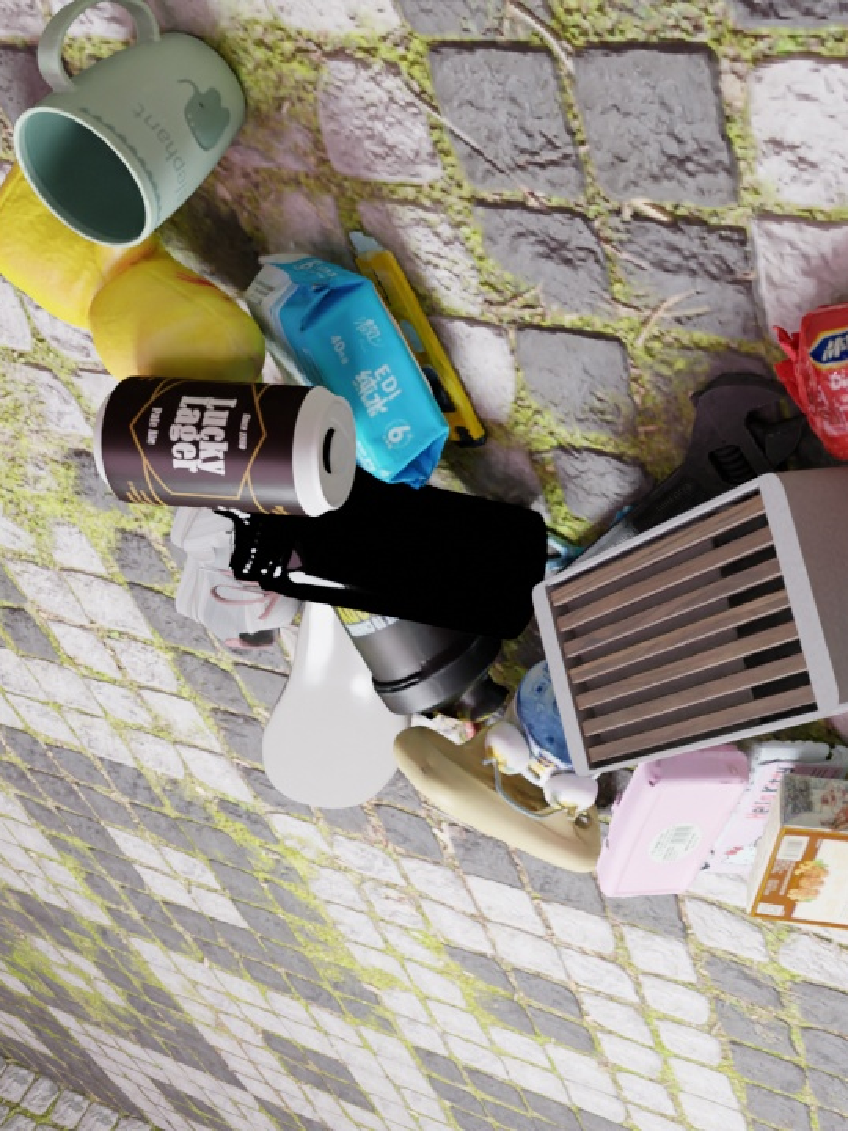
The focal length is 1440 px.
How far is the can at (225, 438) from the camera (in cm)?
79.3
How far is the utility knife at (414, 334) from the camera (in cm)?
86.4
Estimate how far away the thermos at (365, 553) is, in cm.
88.8
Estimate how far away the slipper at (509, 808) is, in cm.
107.3
